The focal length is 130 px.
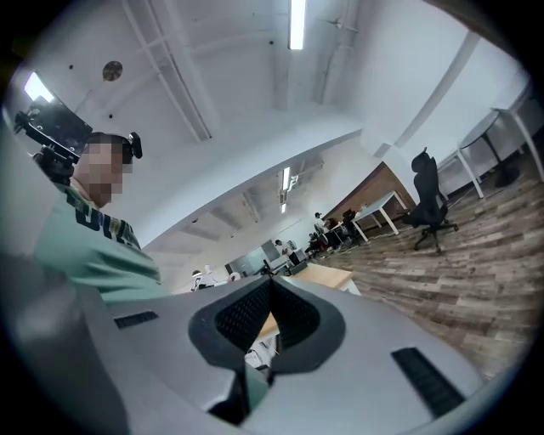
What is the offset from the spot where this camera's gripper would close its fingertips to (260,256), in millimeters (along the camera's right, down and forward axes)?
(-651, 2188, 6323)

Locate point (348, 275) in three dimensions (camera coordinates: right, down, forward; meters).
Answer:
(0.488, 0.404, 0.706)

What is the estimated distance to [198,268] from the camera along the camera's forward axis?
20.400 ft

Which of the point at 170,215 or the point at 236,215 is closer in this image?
the point at 170,215

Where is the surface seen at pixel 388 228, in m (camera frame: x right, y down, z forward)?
(2.982, 0.413, 2.653)

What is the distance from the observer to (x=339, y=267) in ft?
9.385

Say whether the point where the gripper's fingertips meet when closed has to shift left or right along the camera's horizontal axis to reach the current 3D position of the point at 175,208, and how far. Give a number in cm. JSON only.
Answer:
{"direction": "left", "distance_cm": 145.0}

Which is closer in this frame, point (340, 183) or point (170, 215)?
point (170, 215)

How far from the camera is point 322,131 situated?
1971mm

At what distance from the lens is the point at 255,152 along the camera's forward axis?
6.094ft

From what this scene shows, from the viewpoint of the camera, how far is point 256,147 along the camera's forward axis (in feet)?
6.203

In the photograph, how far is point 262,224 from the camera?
6.790m

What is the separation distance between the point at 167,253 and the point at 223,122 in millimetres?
5848

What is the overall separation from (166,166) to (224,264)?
5714 mm

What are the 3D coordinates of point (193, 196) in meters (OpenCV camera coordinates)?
(-1.161, -0.239, 1.679)

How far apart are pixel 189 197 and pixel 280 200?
3846mm

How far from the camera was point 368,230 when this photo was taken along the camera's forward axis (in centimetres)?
374.3

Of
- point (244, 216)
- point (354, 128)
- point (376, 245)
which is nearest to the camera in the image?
point (354, 128)

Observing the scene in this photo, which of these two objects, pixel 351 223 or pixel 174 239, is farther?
pixel 174 239

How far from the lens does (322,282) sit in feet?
2.862

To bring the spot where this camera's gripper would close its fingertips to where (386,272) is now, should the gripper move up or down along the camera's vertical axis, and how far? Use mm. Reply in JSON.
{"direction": "down", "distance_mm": 802}

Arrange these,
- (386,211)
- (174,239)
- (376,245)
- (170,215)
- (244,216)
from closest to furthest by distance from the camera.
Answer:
(170,215) → (376,245) → (386,211) → (174,239) → (244,216)

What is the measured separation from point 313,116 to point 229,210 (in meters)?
4.296

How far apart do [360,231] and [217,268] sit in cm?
674.5

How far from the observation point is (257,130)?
6.594ft

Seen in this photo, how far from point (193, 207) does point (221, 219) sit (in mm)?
3672

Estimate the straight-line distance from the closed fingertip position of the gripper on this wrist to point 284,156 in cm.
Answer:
192.4
